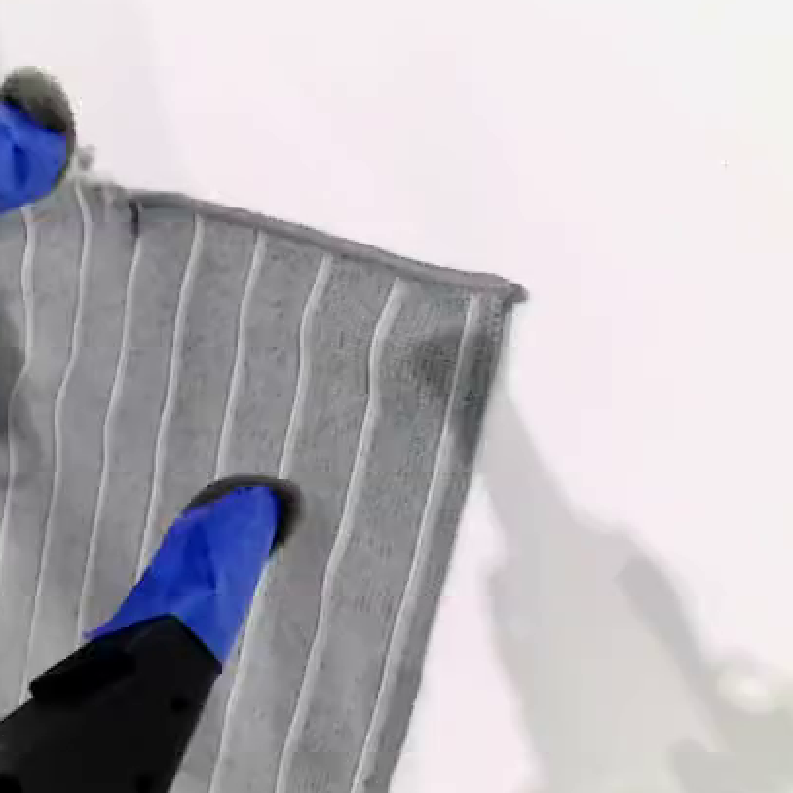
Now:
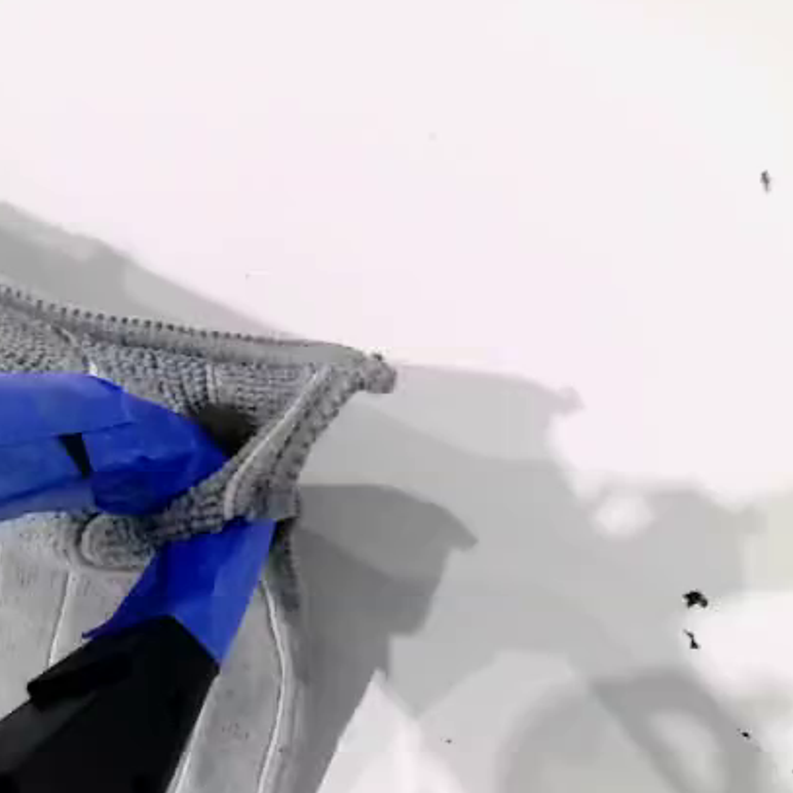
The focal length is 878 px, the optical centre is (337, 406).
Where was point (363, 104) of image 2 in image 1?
out of view
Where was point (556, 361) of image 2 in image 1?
out of view
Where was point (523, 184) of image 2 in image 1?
out of view
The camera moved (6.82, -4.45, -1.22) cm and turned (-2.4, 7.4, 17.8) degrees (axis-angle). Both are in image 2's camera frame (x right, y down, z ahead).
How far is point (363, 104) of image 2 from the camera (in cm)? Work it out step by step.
Match in image 1: out of view, so can't triangulate
Depth by eye ≈ 17.9 cm
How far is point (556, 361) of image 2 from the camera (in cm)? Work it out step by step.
Match in image 1: out of view, so can't triangulate
Depth by eye ≈ 16.6 cm
